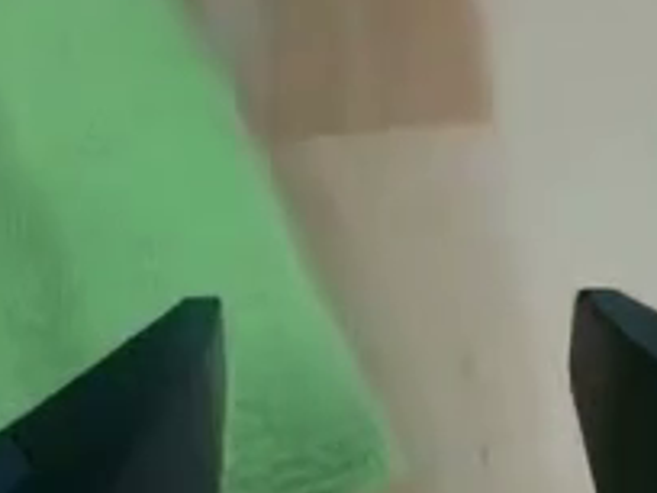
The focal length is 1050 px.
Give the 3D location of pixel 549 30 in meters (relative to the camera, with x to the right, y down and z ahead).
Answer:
(0.038, -0.038, 0.180)

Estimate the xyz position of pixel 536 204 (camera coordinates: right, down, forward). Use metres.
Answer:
(0.033, -0.007, 0.168)

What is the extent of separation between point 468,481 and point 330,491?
20mm

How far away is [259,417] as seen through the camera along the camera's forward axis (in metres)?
0.15

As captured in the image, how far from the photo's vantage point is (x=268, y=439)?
152mm

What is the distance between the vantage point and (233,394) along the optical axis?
0.507ft

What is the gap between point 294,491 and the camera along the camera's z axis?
5.90 inches

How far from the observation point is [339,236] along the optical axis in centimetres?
16.7

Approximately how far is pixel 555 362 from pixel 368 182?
1.60 inches

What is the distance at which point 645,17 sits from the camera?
0.592 feet

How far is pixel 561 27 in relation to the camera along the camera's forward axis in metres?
0.18

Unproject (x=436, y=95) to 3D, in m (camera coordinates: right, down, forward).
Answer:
(0.018, -0.026, 0.176)

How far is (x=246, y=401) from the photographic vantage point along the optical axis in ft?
0.51

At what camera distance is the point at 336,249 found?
6.52 inches

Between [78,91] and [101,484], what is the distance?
117mm
